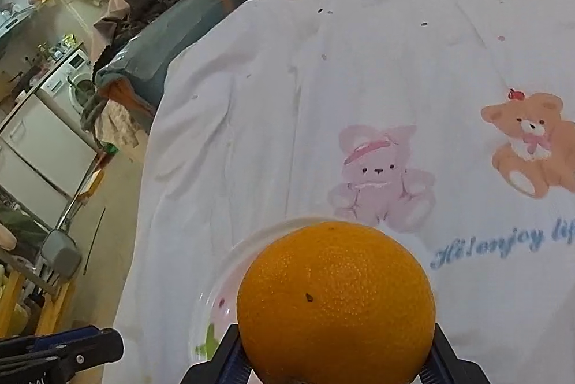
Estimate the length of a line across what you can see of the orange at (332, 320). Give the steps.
True size ≈ 6.0 cm
Edges: (242, 343), (432, 295)
Apparent size = √((432 - 242)² + (343 - 295)²) = 196 px
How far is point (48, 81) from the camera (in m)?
1.777
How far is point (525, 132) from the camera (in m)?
0.303
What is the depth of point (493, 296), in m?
0.240
